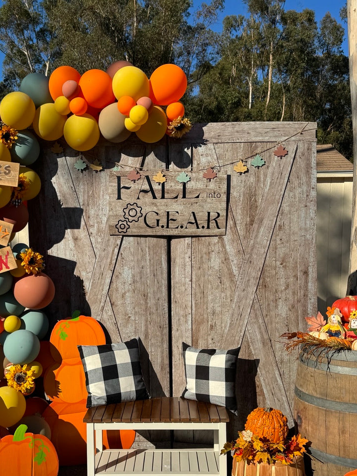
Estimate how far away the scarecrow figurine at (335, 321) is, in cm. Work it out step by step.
Edge pixels: (333, 308), (333, 336)
Physical size ~ 17.6 cm
Size in the image = 336 - 308 = 28 px
Focal length ~ 480 px
Distance = focal length * physical size / size in the image = 480 * 17.6 / 28 = 301.7 cm
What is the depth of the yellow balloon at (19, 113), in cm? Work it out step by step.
Edge pixels: (17, 91), (17, 129)
Physical size ~ 26.1 cm
Size in the image = 129 - 91 = 38 px
Distance = focal length * physical size / size in the image = 480 * 26.1 / 38 = 329.7 cm
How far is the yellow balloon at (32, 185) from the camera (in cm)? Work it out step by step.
Edge pixels: (26, 166), (28, 200)
Physical size ~ 24.3 cm
Size in the image = sqrt((28 - 26)**2 + (200 - 166)**2) = 34 px
Distance = focal length * physical size / size in the image = 480 * 24.3 / 34 = 343.1 cm
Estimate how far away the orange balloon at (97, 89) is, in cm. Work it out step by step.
Edge pixels: (96, 69), (96, 108)
Physical size ~ 27.7 cm
Size in the image = 108 - 69 = 39 px
Distance = focal length * physical size / size in the image = 480 * 27.7 / 39 = 340.9 cm
